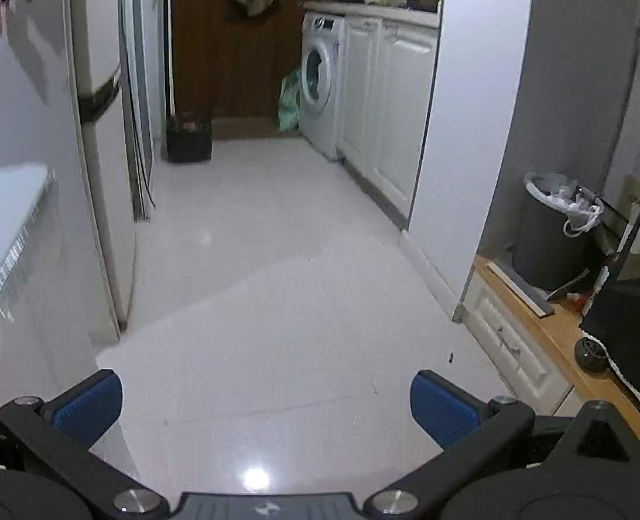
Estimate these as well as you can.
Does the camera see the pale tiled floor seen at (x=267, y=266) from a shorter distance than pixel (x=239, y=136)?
yep
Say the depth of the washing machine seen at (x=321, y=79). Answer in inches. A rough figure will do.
95 inches
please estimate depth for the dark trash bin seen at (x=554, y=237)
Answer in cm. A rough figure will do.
108 centimetres
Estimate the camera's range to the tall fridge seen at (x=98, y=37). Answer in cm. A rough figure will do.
86 centimetres
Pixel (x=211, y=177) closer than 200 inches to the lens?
yep
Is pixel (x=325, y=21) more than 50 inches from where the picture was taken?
yep
